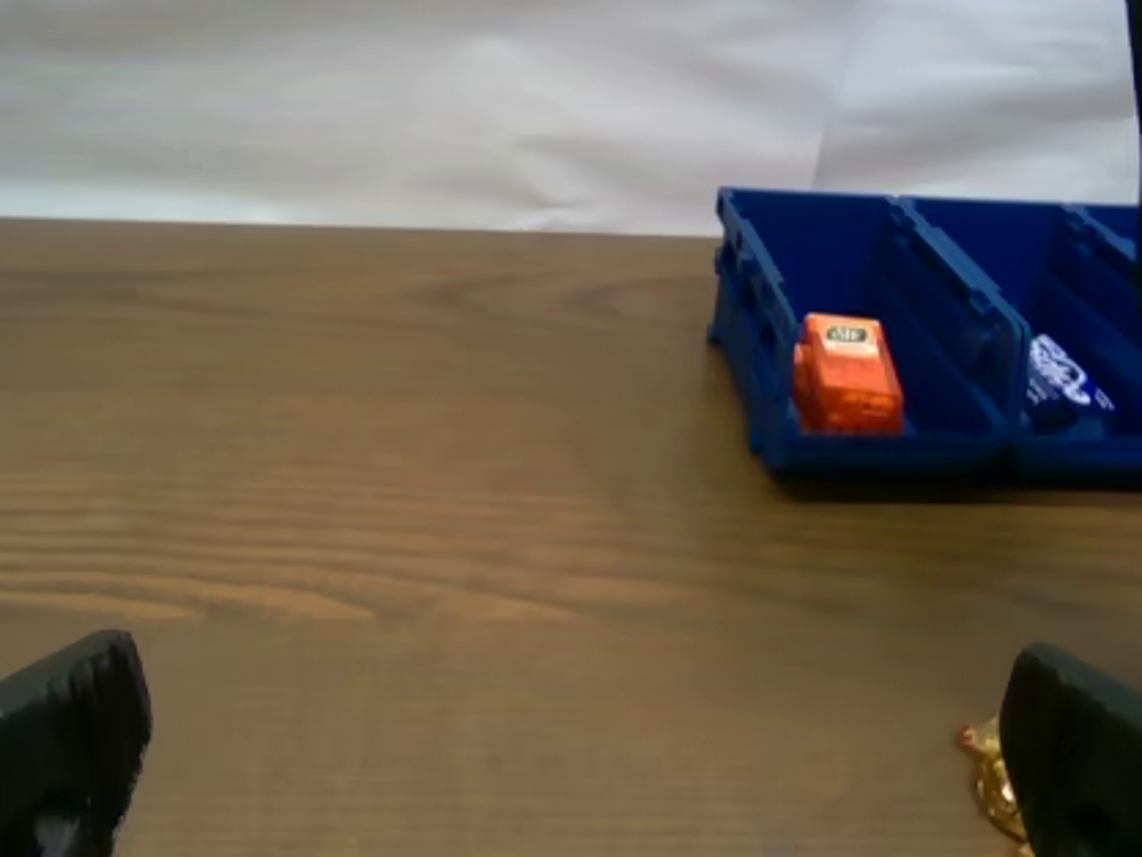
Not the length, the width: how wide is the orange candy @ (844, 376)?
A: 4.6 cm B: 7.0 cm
A: 4.6 cm
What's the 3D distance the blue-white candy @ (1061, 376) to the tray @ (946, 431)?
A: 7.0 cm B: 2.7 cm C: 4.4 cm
A: 7.0 cm
